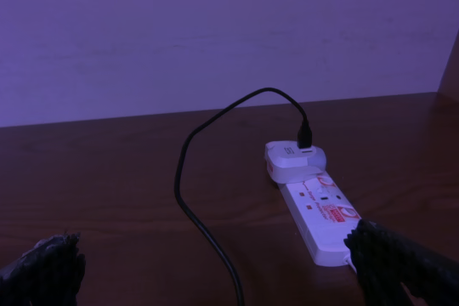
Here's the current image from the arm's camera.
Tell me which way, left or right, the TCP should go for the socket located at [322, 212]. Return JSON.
{"answer": "right"}
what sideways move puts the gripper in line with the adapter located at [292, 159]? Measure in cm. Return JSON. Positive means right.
{"right_cm": 10.5}
